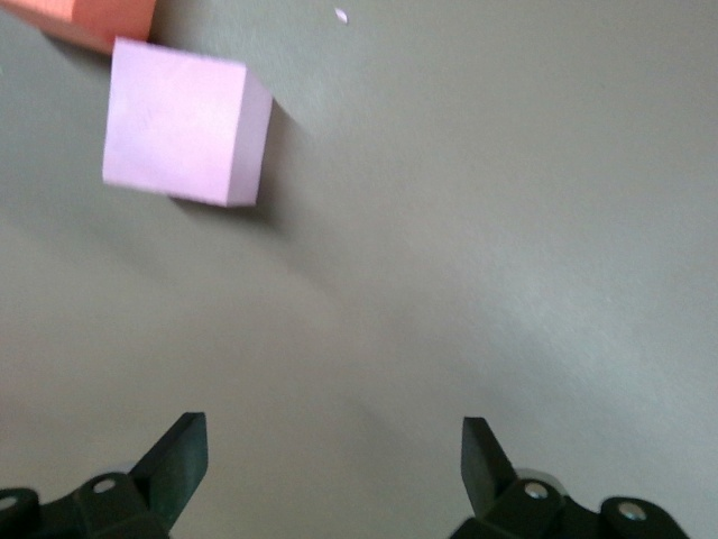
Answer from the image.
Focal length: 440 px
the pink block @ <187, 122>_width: 7.7cm.
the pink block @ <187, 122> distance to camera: 19.9cm.
